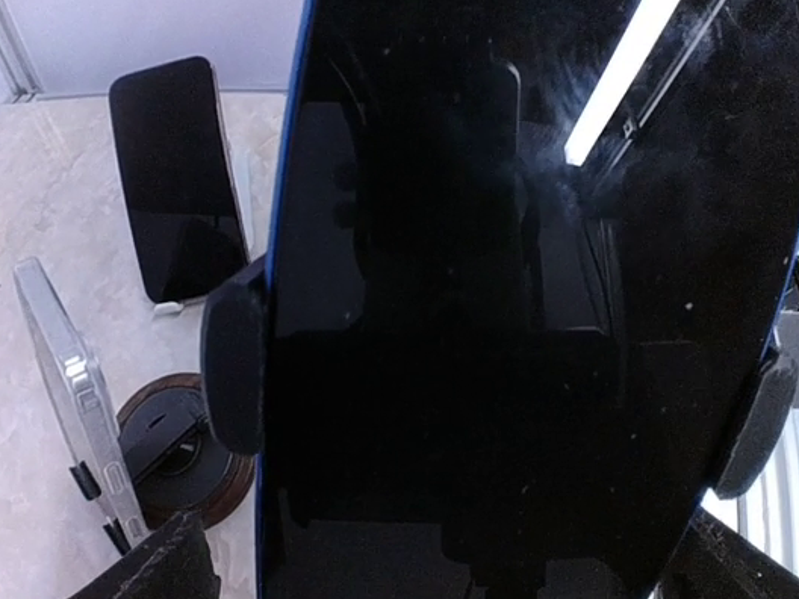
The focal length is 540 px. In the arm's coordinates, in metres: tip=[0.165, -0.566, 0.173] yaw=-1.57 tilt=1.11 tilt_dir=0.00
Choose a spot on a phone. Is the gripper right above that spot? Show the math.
Phone: at (533, 294)
Going straight down, the gripper lands at: (436, 543)
Offset right in the image ~ 0.012 m
Offset up in the image ~ 0.021 m
Image right, in the arm's axes = (cos(yaw), sin(yaw)) = (cos(-1.57), sin(-1.57)) = (0.001, -1.000)
Image up, in the arm's axes = (-sin(yaw), cos(yaw)) = (1.000, 0.001)
Move = offset right * image right + offset up * image up = 0.012 * (0.001, -1.000) + 0.021 * (1.000, 0.001) = (0.021, -0.012) m
Target = tip + move = (0.165, -0.566) + (0.021, -0.012) = (0.186, -0.578) m
Distance to move = sqrt(0.021**2 + (-0.012)**2) = 0.024 m
Lined up (within 0.02 m)? 0.024 >= 0.02, so no
